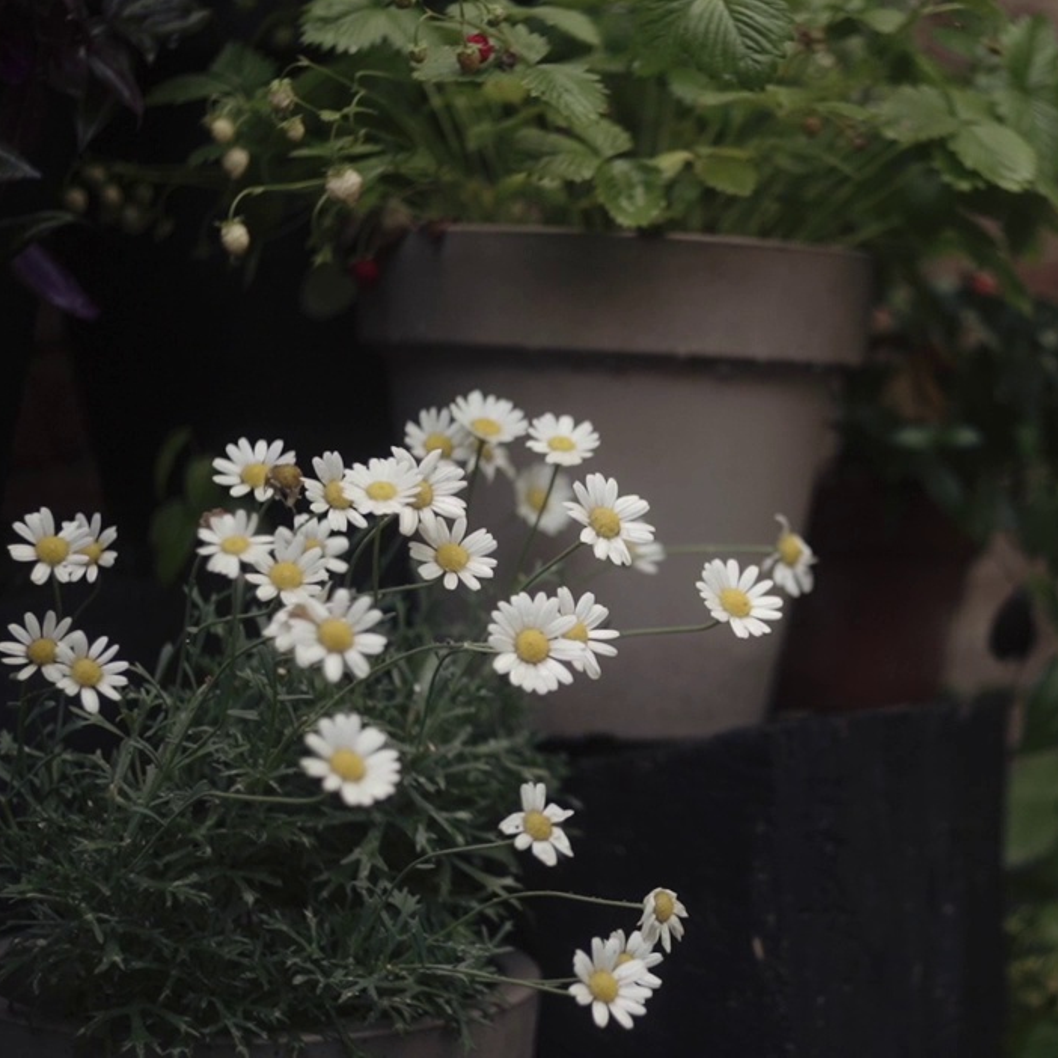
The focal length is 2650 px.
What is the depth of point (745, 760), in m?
1.178
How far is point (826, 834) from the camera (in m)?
1.202
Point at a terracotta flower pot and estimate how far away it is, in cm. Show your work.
Location: (656, 412)
Edges: (556, 231), (764, 709)
Span in the image = sqrt((764 - 556)**2 + (709 - 231)**2) = 521 px
Actual span ~ 23.4 cm
Depth = focal length * actual span / span in the image = 2650 * 23.4 / 521 = 119.0 cm
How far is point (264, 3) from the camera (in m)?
1.203
